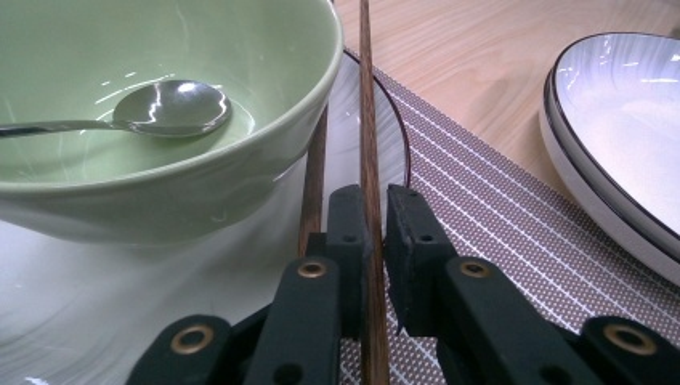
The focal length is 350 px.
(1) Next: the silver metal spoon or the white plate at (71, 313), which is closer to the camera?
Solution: white plate
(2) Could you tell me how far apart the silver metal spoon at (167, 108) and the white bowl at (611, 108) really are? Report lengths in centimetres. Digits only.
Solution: 24.8
